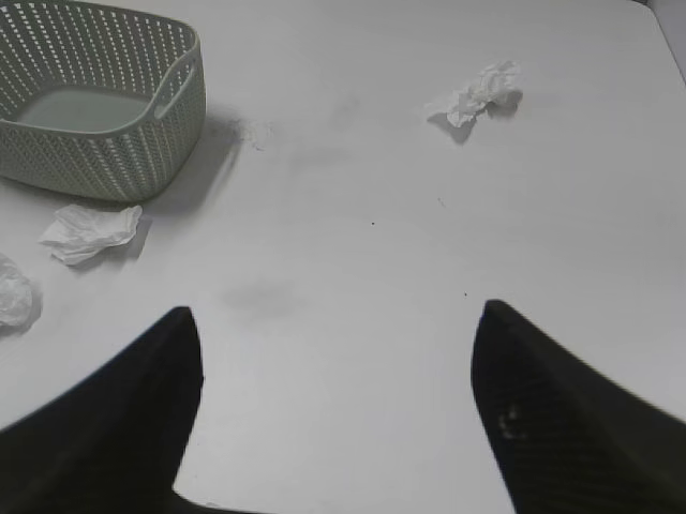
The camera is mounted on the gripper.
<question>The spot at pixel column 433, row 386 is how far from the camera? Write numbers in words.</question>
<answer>thirty-six centimetres</answer>
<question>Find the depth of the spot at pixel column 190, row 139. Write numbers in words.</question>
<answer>forty-nine centimetres</answer>
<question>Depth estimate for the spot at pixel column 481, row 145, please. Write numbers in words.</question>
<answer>fifty centimetres</answer>
